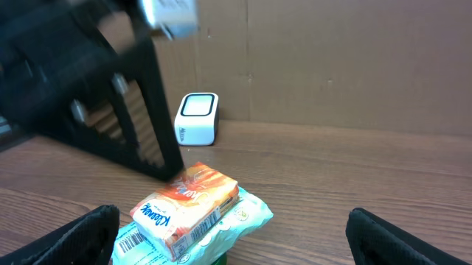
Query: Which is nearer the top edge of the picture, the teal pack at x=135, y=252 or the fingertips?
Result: the fingertips
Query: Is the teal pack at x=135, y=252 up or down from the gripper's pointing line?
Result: down
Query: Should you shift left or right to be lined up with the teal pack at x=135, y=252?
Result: left
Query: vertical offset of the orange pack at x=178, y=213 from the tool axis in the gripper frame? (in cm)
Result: down by 5.6
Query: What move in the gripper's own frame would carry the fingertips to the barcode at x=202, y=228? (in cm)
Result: left by 2.3, down by 6.7 and forward by 5.8
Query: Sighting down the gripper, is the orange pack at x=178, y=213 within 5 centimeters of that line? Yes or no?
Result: no
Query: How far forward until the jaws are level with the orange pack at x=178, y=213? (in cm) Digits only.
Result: 6.2
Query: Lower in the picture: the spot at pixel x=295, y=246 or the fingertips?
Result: the spot at pixel x=295, y=246
